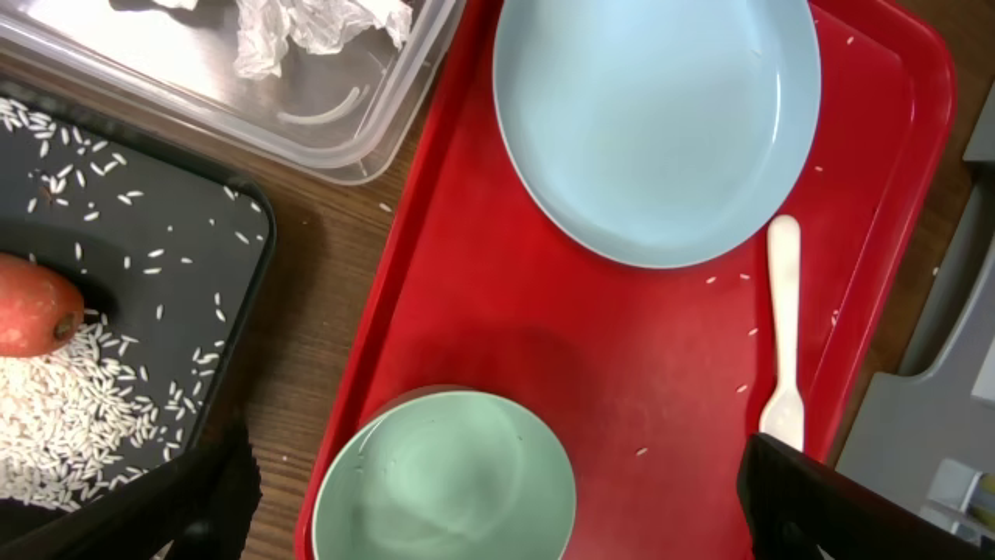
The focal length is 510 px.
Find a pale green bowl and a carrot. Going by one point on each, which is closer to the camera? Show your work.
Pale green bowl: at (443, 483), depth ≈ 27.2 cm
Carrot: at (31, 304), depth ≈ 19.5 cm
Depths: 19.5 < 27.2
Answer: carrot
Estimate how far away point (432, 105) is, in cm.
23.6
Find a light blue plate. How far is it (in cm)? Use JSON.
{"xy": [661, 126], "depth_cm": 27.6}
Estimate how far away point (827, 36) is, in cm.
29.7
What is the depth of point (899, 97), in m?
0.32
